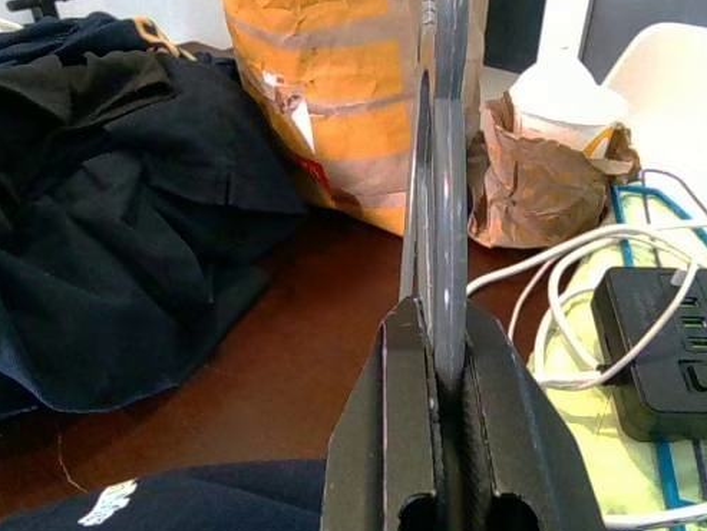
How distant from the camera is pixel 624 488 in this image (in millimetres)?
276

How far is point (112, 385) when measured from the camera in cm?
33.4

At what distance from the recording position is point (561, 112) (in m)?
0.409

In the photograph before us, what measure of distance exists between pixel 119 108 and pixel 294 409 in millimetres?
230

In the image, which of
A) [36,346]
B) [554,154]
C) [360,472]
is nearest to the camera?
[360,472]

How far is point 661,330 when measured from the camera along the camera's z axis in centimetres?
29.2

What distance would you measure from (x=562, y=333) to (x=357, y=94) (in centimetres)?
21.3

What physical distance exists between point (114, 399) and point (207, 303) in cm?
8.0

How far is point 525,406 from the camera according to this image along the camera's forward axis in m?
0.073

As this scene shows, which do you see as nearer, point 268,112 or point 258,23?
point 258,23

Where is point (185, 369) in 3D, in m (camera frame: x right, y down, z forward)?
(-0.106, 0.065, 0.377)

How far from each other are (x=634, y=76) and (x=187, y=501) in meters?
1.010

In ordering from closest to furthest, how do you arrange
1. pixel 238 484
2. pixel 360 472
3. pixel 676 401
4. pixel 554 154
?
pixel 360 472
pixel 238 484
pixel 676 401
pixel 554 154

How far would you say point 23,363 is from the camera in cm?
29.9

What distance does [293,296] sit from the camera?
1.424 ft

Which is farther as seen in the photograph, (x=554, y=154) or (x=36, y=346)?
(x=554, y=154)

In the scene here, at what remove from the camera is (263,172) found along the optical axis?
431 mm

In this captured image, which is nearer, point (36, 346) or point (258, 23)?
point (36, 346)

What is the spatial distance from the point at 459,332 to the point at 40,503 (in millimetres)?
318

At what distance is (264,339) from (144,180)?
0.131 metres

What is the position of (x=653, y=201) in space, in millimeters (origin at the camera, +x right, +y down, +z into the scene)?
(256, -54, 472)

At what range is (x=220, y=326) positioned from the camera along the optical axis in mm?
403

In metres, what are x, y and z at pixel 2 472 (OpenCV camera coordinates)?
(-0.191, 0.113, 0.333)
